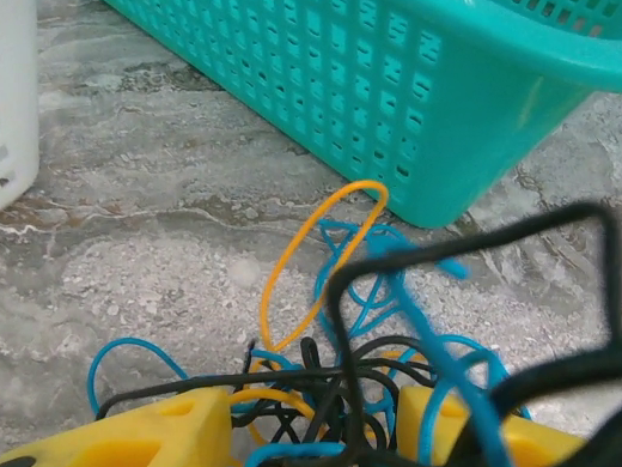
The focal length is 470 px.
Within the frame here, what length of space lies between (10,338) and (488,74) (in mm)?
163

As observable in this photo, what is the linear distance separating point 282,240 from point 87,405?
89 millimetres

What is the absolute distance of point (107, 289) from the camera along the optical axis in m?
0.166

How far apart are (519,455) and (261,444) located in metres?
0.084

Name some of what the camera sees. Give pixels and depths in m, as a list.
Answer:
- grey marbled counter [133,224]: 0.184 m
- teal perforated plastic basket [395,68]: 0.137 m

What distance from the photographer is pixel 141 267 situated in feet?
0.566

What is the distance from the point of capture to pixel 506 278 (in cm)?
18.8

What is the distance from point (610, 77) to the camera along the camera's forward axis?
0.090 metres

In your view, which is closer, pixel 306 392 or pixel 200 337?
pixel 306 392

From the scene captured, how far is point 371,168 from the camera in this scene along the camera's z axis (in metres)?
0.183

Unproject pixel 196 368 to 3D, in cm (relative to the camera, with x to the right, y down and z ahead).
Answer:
(-3.7, 4.4, 15.2)

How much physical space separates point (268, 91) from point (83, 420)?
141 mm

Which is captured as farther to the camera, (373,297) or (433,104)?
(373,297)

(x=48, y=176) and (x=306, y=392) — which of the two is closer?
(x=306, y=392)

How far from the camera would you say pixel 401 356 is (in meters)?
0.160

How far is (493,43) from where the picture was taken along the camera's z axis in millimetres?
94

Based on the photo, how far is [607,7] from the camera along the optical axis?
276 mm

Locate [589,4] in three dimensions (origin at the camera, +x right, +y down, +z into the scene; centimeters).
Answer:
(16.8, -13.8, 28.3)
